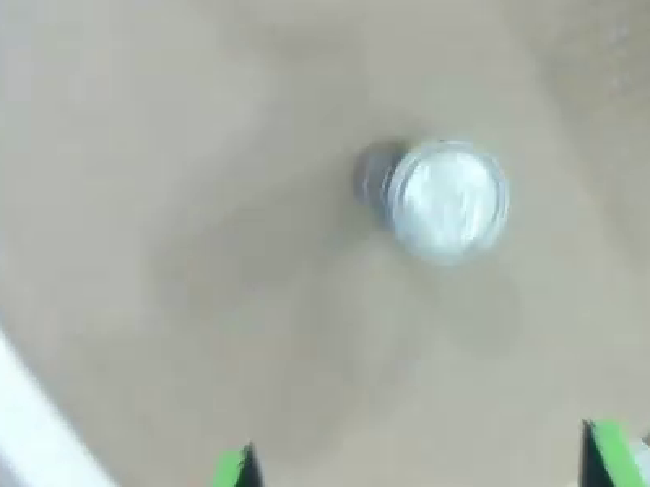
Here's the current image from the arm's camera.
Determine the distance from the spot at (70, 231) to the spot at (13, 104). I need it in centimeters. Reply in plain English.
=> That's roughly 9.7 cm.
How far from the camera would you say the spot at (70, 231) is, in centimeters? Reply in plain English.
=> Around 37.8 cm.
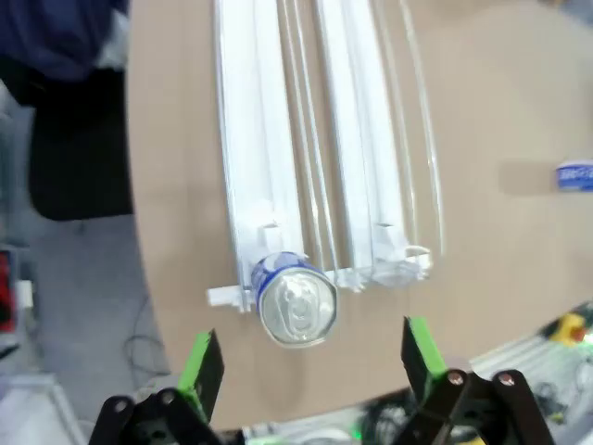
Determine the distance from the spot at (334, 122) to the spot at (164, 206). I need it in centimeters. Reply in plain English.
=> That's roughly 19.6 cm.
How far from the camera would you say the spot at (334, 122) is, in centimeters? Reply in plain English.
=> Around 34.0 cm.
